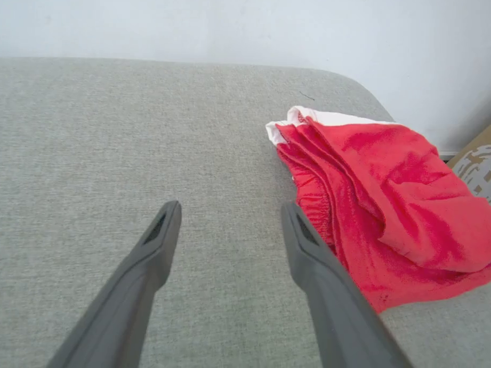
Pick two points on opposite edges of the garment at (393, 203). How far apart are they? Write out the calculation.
Real size: about 15.8 cm
Edge pixels: (327, 112), (459, 293)
Size in the image = sqrt((459 - 327)^2 + (293 - 112)^2) = 224 px
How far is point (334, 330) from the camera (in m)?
0.063
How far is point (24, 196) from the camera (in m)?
0.170
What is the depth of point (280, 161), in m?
0.230
